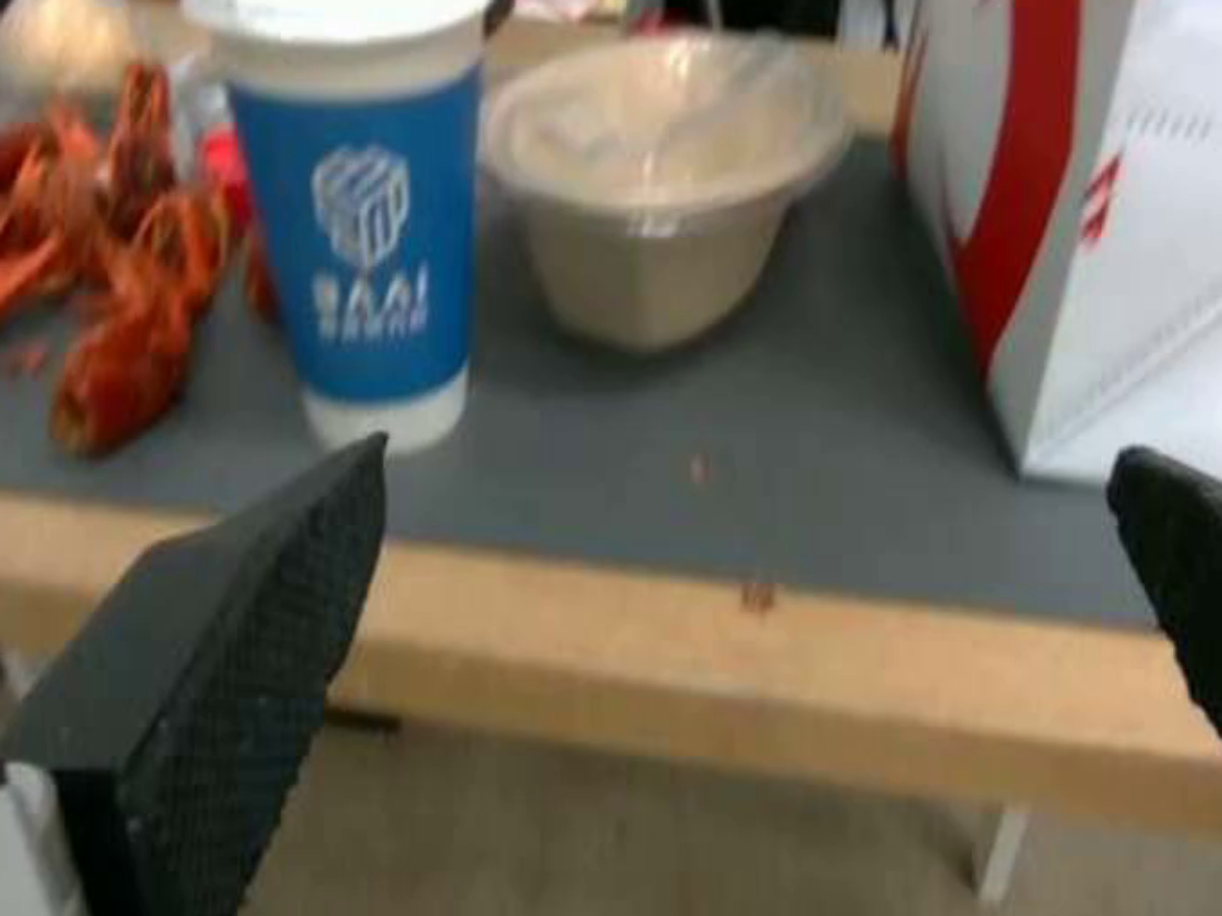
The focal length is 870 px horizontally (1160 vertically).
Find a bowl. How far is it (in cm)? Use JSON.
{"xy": [654, 251], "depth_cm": 31.9}
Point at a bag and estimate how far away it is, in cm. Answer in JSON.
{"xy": [1212, 139], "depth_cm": 25.4}
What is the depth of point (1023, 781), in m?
0.218
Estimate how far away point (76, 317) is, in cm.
35.3
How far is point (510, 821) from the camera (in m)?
1.143
